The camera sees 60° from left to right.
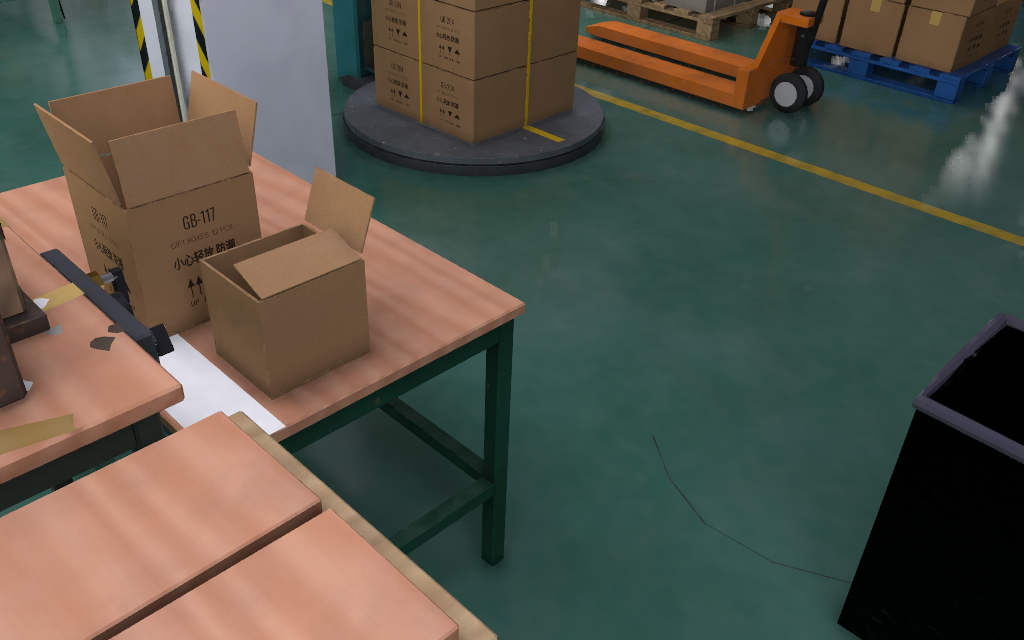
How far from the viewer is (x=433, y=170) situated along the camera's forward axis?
11.015ft

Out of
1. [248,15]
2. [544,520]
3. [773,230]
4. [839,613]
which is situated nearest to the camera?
[839,613]

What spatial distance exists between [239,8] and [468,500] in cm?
183.2

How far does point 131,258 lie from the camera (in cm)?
125.7

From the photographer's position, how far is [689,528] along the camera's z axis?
189.2cm

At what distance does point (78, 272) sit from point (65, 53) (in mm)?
3974

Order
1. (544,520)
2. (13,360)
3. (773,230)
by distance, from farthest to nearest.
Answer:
(773,230)
(544,520)
(13,360)

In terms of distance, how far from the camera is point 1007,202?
3.325m

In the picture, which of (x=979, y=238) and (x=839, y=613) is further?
(x=979, y=238)

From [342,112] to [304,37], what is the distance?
96.2cm

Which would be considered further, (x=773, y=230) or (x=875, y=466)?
(x=773, y=230)

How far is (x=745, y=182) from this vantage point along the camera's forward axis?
3393 millimetres

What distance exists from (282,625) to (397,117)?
3186mm

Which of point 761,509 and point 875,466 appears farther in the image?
point 875,466

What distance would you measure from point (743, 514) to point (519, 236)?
1.339 metres

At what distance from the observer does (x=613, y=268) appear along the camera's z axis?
9.211ft

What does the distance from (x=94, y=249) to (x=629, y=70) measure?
11.218ft

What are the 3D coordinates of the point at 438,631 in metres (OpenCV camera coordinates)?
(-0.054, 0.229, 0.651)

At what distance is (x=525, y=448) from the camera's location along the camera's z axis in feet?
6.842

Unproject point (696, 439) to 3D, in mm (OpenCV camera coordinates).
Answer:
(445, 288, 2134)

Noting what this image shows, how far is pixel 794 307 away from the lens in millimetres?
2651

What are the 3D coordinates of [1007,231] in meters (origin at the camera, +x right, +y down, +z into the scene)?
(1.748, -0.312, 3.123)

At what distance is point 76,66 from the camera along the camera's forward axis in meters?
4.241
